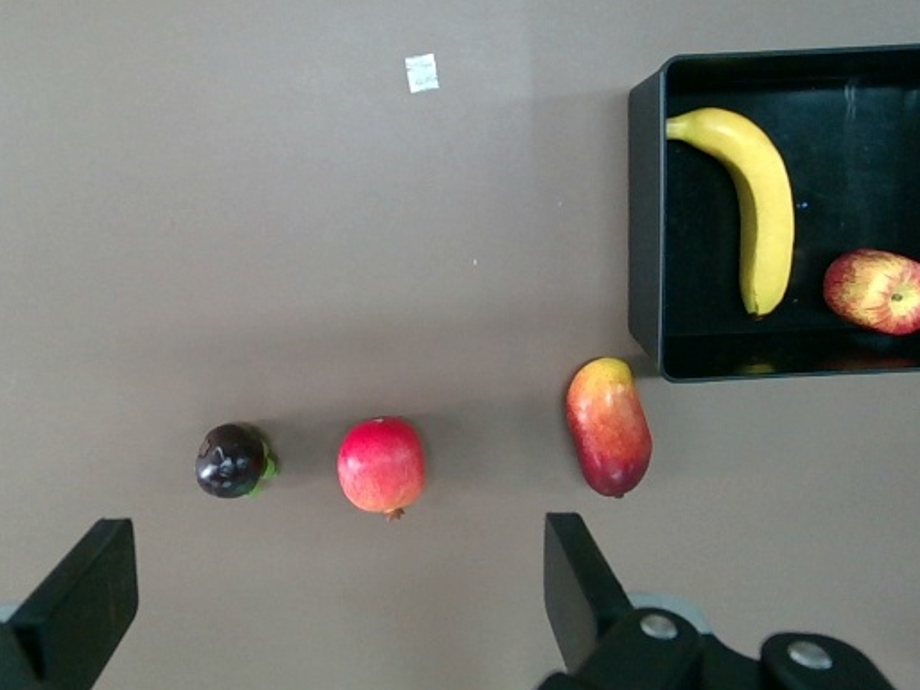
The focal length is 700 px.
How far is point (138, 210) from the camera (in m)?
0.61
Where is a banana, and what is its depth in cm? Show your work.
Position in the image: (723, 135)
Edge pixels: (707, 108), (786, 284)
Apparent size = sqrt((786 - 707)**2 + (284 - 108)**2) = 193 px
Physical size ~ 16.2 cm
Distance = focal length * physical size / apparent size = 700 * 16.2 / 193 = 58.8 cm
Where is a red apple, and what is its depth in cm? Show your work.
Position in the image: (877, 289)
Edge pixels: (871, 329), (890, 253)
Apparent size = sqrt((890 - 871)**2 + (329 - 253)**2) = 78 px
Physical size ~ 6.3 cm
Distance = focal length * physical size / apparent size = 700 * 6.3 / 78 = 56.5 cm
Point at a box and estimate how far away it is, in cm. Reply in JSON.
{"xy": [858, 119], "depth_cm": 59.1}
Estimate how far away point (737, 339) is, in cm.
60.7
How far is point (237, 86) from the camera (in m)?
0.59
